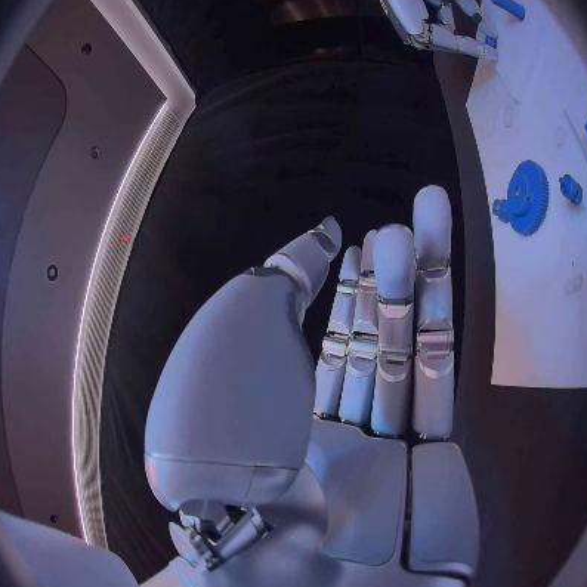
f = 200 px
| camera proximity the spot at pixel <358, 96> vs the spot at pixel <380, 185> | the spot at pixel <380, 185> |
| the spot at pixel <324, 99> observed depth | 0.779 meters |
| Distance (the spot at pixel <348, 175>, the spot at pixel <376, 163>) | 0.109 meters |
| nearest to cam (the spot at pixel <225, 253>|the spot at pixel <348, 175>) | the spot at pixel <348, 175> |
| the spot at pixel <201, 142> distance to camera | 1.080 meters |
